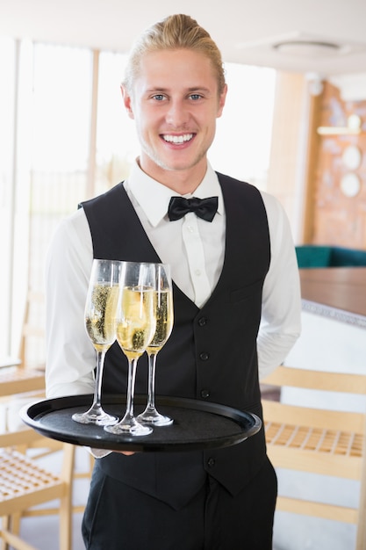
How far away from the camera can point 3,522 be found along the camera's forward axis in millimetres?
2945

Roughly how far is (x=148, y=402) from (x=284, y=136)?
7.56 metres

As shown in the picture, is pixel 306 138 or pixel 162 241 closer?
pixel 162 241

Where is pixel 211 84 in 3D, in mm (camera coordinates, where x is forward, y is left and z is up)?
(1549, -60, 393)

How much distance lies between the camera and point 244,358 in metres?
1.61

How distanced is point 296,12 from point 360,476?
168 inches

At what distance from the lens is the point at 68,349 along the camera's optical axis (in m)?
1.49

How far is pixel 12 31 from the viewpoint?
6375 millimetres

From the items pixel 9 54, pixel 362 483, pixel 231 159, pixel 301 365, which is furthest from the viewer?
pixel 231 159

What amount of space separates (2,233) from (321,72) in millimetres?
4008

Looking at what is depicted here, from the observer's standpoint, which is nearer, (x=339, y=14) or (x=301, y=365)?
(x=301, y=365)

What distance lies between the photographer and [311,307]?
3355 millimetres

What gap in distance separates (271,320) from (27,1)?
166 inches

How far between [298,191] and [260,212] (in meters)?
7.32

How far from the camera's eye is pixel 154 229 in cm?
163

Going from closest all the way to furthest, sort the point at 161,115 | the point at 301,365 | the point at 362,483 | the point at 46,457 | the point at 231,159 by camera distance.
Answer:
the point at 161,115, the point at 362,483, the point at 301,365, the point at 46,457, the point at 231,159

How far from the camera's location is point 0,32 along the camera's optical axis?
21.1ft

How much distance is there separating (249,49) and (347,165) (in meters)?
2.41

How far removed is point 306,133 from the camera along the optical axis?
8.87 m

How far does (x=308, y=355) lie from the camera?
345 cm

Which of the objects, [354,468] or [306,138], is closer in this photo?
[354,468]

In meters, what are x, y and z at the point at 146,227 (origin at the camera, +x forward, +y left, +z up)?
(1.63, 0.08, 0.10)

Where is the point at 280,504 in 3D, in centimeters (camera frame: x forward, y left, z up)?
(224, -29, -69)
